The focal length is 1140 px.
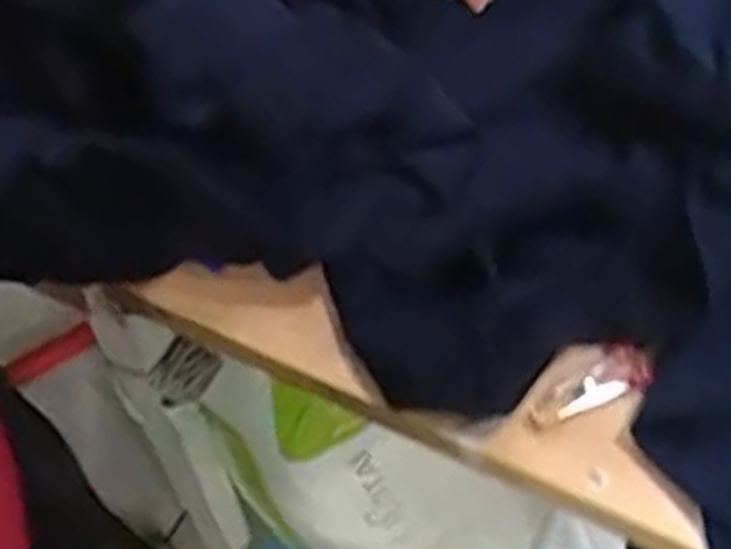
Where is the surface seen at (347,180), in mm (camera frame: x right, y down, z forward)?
(-9, -49, 606)

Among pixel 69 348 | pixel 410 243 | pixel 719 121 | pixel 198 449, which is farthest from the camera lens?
pixel 198 449

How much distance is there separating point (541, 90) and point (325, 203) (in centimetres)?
12.8

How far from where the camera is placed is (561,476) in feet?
1.847

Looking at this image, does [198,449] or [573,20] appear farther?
[198,449]

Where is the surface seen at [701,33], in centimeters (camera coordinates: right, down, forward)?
(16.0, -11.5, 54.0)

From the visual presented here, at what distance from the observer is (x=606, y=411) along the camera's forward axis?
57.2 centimetres

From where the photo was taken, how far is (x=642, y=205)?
0.571m

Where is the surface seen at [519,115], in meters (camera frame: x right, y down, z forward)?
(0.082, -0.084, 0.603)

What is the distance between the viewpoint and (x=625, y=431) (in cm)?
56.5

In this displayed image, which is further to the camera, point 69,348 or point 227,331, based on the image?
point 69,348

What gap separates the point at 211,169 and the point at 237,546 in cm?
74.1

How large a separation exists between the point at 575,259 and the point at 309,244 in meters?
0.138

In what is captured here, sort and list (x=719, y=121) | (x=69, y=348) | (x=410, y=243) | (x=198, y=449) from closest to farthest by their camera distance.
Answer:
(x=719, y=121) < (x=410, y=243) < (x=69, y=348) < (x=198, y=449)

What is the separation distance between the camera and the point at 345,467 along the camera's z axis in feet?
3.245

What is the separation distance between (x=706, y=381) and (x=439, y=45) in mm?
235

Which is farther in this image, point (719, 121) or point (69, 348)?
point (69, 348)

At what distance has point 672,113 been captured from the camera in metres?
0.550

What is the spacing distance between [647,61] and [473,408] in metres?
0.192

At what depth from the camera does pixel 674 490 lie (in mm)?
550

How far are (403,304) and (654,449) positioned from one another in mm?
149

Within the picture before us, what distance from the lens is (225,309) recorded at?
1.985 ft

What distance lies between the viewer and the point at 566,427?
573 millimetres
